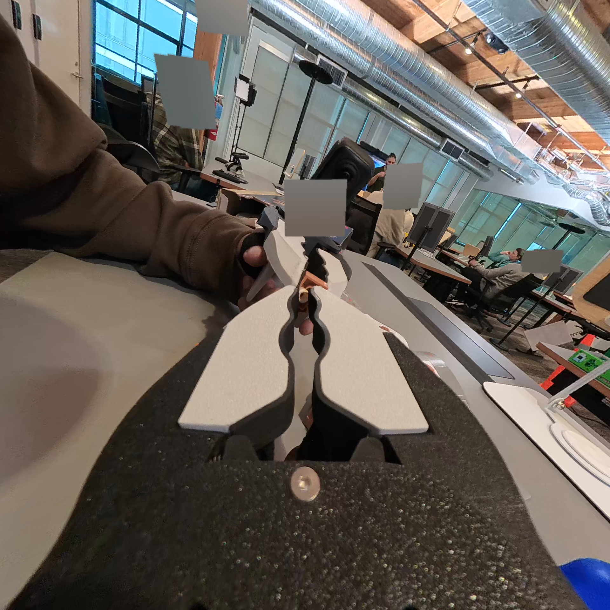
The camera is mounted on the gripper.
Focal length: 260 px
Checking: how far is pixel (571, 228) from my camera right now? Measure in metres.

4.38

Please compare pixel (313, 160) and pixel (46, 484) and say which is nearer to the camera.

pixel (46, 484)

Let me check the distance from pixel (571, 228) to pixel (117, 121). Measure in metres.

6.36

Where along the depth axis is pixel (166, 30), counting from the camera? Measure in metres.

3.97

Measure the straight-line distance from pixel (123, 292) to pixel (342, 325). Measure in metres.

0.26

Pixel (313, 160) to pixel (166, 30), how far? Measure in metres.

3.16

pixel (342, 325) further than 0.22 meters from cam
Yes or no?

No.

